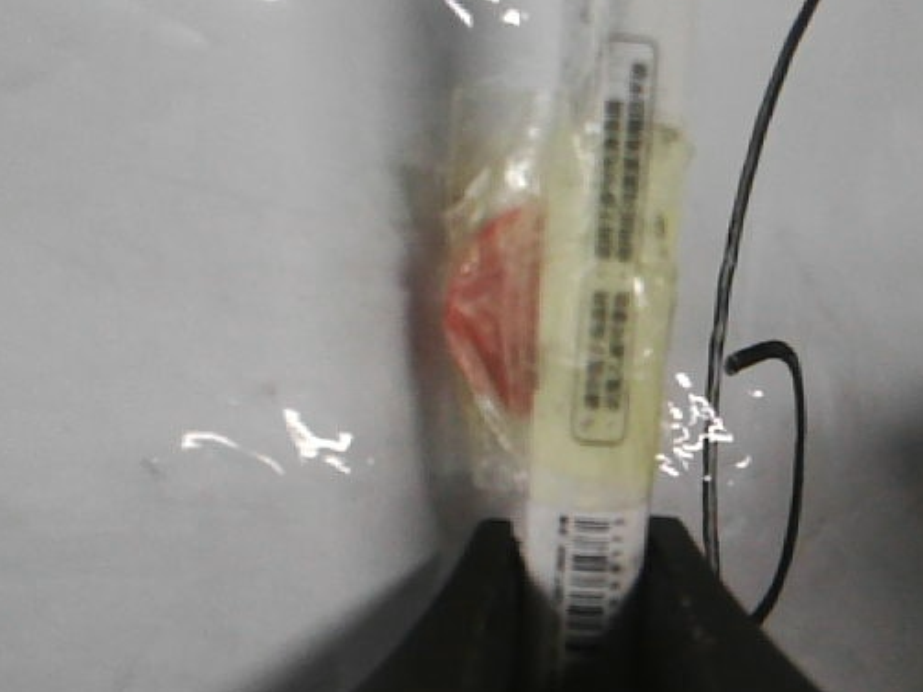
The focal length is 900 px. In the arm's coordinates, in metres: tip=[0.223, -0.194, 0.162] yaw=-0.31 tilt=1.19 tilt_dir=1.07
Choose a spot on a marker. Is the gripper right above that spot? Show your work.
Marker: at (608, 347)
Where the gripper would land: (577, 585)
Gap right in the image: about -0.013 m, after correcting for the viewing angle (in raw pixels, the point is right of the landing spot)
Gap up in the image: about 0.011 m
Image right, in the arm's axes = (cos(yaw), sin(yaw)) = (cos(-0.31), sin(-0.31)) = (0.952, -0.305)
Image up, in the arm's axes = (-sin(yaw), cos(yaw)) = (0.305, 0.952)
Move = gap right * image right + gap up * image up = -0.013 * (0.952, -0.305) + 0.011 * (0.305, 0.952) = (-0.009, 0.014) m
New position = tip + move = (0.223, -0.194) + (-0.009, 0.014) = (0.214, -0.180) m
Distance to move = sqrt((-0.009)^2 + 0.014^2) = 0.017 m
Lined up (within 0.02 m)? 0.017 < 0.02, so yes
